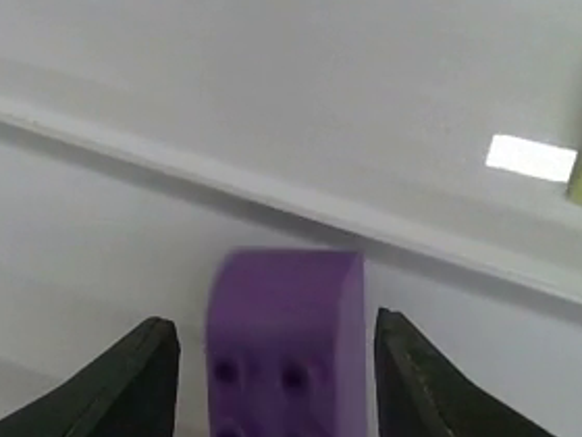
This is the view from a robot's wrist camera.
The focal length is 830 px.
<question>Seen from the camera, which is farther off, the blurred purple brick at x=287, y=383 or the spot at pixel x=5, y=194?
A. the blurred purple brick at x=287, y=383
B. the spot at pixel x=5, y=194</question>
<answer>B. the spot at pixel x=5, y=194</answer>
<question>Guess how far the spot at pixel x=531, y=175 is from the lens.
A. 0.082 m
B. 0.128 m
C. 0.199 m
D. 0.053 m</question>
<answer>C. 0.199 m</answer>
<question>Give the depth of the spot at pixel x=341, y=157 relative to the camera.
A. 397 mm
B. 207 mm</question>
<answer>B. 207 mm</answer>
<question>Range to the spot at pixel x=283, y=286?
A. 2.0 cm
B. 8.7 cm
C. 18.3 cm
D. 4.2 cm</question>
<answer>C. 18.3 cm</answer>
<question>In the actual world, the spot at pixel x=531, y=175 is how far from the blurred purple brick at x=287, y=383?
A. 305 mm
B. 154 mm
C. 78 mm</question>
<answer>C. 78 mm</answer>
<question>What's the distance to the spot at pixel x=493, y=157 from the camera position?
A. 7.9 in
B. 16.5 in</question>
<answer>A. 7.9 in</answer>
